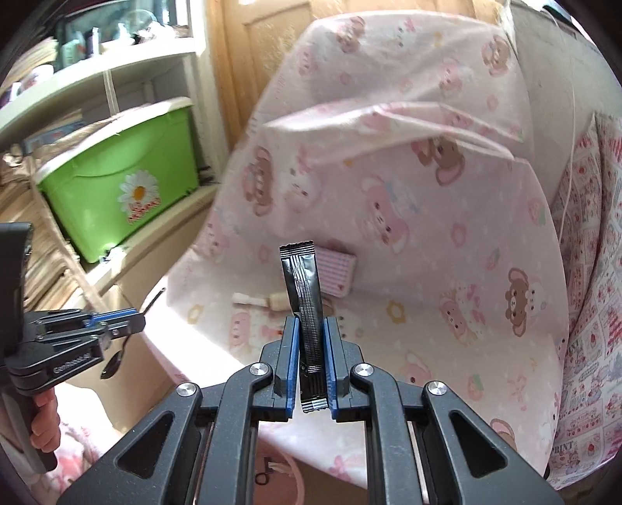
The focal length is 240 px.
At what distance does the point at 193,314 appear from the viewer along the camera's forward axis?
30.0 cm

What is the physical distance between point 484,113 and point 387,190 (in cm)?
21.3

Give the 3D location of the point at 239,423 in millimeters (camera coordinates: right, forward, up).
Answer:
(-19, 51, -43)

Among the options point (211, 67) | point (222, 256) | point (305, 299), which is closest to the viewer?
point (305, 299)

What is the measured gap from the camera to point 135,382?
468mm

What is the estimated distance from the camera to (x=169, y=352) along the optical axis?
0.827 ft

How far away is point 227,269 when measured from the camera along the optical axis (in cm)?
35.0

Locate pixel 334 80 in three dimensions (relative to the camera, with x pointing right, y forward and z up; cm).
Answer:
(4.4, 34.6, 33.5)

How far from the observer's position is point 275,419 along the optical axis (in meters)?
0.064

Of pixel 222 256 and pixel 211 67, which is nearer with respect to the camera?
pixel 222 256

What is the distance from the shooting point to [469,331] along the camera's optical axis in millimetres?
233

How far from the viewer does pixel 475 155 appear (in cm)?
15.9

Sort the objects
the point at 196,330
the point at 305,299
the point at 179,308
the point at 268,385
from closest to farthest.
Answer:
the point at 268,385
the point at 305,299
the point at 196,330
the point at 179,308

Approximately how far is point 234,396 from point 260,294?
26.1 cm

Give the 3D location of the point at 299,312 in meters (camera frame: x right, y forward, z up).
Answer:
(-0.006, 0.124, -0.027)

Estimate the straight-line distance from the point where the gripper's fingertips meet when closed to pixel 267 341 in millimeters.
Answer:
152

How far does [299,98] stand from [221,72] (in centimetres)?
43.6

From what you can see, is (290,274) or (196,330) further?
(196,330)

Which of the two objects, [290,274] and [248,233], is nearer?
[290,274]

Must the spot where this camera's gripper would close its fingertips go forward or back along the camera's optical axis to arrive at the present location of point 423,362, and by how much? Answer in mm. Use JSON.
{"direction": "forward", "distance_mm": 89}

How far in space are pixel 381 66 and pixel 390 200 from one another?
0.944 ft

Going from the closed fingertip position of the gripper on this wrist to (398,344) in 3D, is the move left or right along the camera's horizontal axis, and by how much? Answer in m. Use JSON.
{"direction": "right", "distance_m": 0.095}

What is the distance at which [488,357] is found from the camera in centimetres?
20.1

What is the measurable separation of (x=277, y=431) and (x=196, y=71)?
0.739 meters

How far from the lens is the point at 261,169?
317 mm

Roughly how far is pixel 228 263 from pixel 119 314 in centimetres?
20.2

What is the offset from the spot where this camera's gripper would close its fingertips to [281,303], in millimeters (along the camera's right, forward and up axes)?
(-36, 154, -13)
